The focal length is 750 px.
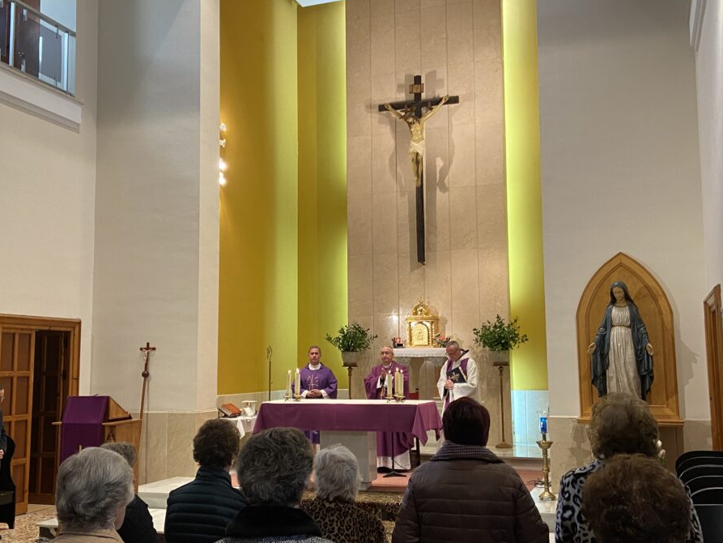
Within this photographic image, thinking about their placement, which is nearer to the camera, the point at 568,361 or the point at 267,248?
the point at 568,361

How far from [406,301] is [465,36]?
173 inches

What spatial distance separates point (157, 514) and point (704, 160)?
670 centimetres

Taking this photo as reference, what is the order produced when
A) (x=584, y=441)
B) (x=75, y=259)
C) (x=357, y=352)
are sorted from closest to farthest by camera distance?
(x=584, y=441) < (x=75, y=259) < (x=357, y=352)

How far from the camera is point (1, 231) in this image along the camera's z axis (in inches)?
339

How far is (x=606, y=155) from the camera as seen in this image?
8710 mm

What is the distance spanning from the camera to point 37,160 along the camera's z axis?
924 cm

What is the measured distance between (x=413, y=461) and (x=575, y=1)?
5902 millimetres

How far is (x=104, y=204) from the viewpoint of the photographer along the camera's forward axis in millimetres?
10287

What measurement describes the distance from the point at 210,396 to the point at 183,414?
0.50 metres

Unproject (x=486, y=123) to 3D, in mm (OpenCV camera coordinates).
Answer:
(1976, -2344, 12101)

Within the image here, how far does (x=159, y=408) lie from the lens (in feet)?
31.6

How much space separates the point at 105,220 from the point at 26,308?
6.00 feet

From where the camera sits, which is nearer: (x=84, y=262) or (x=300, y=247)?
(x=84, y=262)

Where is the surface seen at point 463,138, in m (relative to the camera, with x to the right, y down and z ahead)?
(1.63, -2.14, 12.22)

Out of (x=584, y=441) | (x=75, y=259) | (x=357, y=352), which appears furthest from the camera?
(x=357, y=352)

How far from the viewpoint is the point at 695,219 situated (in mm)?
8377

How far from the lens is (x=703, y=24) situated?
24.2 feet

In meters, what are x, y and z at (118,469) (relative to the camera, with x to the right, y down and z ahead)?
(-0.74, 0.60, 2.24)

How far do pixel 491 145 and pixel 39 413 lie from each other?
7.69 metres

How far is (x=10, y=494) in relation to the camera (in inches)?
302

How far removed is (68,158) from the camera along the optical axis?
9.84 metres

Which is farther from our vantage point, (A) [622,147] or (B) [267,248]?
(B) [267,248]
